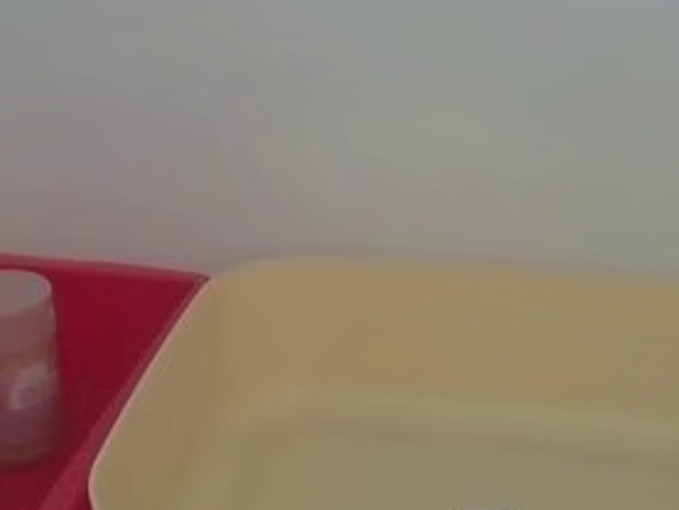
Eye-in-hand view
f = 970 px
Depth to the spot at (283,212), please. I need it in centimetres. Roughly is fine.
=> Maybe 54 centimetres.
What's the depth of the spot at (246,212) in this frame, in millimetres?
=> Approximately 546 millimetres.
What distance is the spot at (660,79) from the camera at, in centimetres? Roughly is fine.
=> Depth: 48 centimetres.
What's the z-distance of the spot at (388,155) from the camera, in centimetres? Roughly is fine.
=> Roughly 52 centimetres.
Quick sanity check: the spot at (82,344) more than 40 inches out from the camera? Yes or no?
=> no
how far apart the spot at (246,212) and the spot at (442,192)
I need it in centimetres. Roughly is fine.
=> About 11 centimetres apart.
